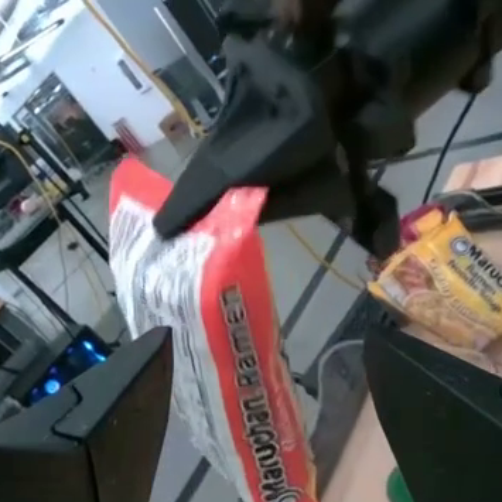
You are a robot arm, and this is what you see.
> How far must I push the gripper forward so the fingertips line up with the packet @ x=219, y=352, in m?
0.026 m more.
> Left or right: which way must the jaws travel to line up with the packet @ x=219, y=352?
The answer is left.
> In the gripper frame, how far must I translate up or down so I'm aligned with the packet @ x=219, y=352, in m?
Offset is 0.020 m down.
